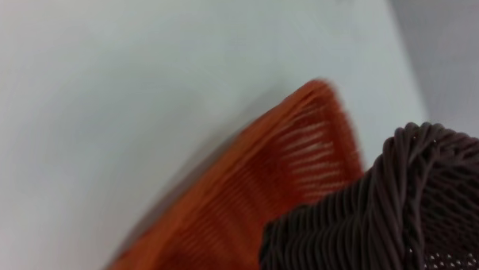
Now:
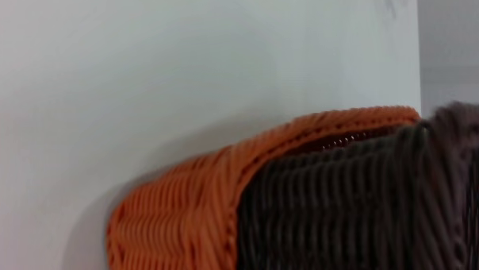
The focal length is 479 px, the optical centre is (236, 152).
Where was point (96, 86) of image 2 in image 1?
[27, 195]
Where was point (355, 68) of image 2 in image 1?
[295, 53]
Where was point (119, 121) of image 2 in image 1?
[56, 211]
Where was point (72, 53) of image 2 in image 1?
[0, 183]
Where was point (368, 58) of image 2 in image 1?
[308, 36]
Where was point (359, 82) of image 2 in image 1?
[303, 63]
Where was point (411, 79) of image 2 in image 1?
[376, 26]
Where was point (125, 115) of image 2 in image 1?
[60, 204]
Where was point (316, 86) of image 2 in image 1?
[250, 92]
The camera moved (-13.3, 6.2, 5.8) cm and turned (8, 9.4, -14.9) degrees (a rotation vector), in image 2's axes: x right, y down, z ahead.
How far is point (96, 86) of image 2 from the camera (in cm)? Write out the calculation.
In image 1: (27, 195)
Lens distortion: small
Without the rotation = (27, 195) rotated by (-8, -9.4, 14.9) degrees = (-92, 197)
Shift in x = -92 − 96 = -188 px
Pixels from centre = -92 − 236 = -328 px
Depth = (focal length × move right − pixels from centre × move ahead) / shift = (479 × (-13.3) − (-328) × 5.8) / (-188) = (-6370.7 − (-1902.4)) / (-188) = -4468.3 / (-188) = 23.8 cm
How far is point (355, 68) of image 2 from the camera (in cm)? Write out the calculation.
In image 1: (295, 53)
Lens distortion: small
Without the rotation = (295, 53) rotated by (-8, -9.4, 14.9) degrees = (231, 129)
Shift in x = 231 − 355 = -124 px
Pixels from centre = 231 − 236 = -5 px
Depth = (focal length × move right − pixels from centre × move ahead) / shift = (479 × (-13.3) − (-5) × 5.8) / (-124) = (-6370.7 − (-29)) / (-124) = -6341.7 / (-124) = 51.1 cm
